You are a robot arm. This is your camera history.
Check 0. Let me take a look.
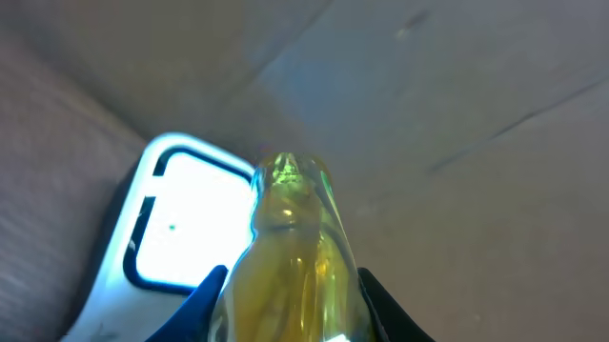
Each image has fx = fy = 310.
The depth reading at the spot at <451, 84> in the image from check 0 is 0.207 m.
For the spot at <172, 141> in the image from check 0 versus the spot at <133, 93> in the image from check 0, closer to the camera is the spot at <172, 141> in the image from check 0.
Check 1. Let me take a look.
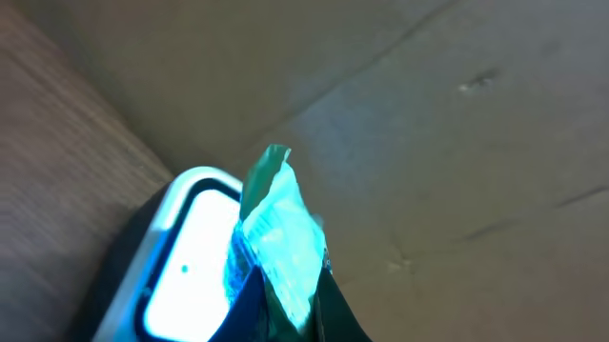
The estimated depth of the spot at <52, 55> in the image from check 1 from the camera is 0.228 m.
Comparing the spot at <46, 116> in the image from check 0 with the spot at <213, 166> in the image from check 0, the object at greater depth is the spot at <46, 116> in the image from check 0.
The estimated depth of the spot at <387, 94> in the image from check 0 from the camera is 0.220 m.
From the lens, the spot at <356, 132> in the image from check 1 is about 0.211 m away.
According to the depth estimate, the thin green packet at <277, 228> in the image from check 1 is 0.089 m from the camera.
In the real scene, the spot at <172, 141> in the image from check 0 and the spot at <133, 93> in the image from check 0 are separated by 0.121 m, point to point.
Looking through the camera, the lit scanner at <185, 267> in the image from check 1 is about 0.144 m away.
